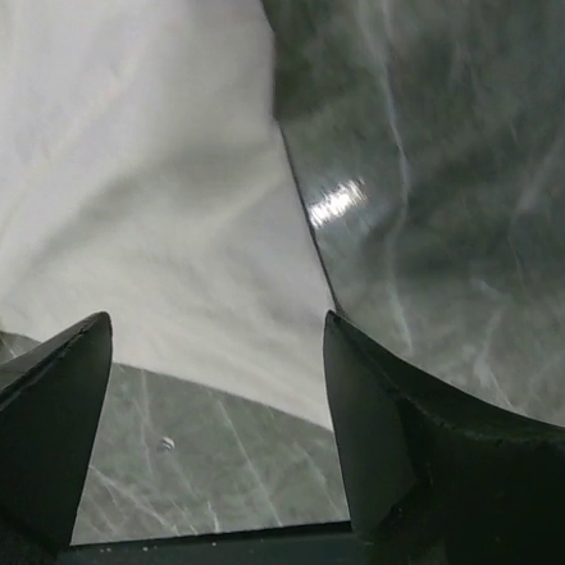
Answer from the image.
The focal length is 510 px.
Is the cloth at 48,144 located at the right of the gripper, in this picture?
no
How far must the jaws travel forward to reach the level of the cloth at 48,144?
7 centimetres
